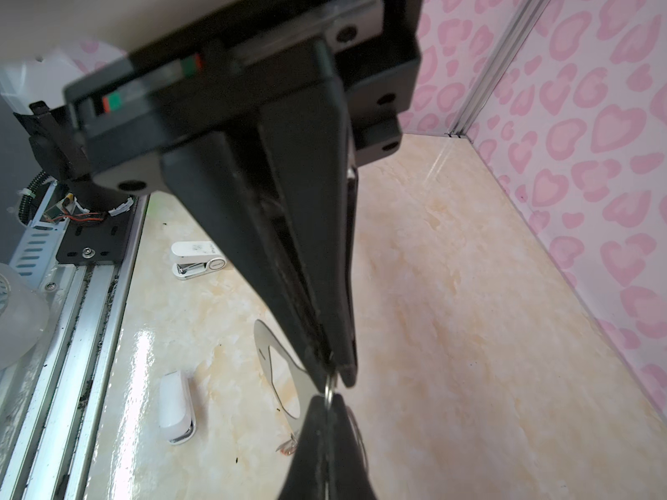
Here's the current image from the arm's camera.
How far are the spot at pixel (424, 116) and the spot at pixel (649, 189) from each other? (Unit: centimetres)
47.2 cm
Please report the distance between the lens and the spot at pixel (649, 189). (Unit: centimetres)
44.7 cm
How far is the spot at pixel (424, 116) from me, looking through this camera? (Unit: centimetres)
76.8 cm
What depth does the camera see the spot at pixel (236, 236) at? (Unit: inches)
2.9 in
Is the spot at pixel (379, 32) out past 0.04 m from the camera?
yes
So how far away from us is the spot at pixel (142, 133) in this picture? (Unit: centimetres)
7.2 cm
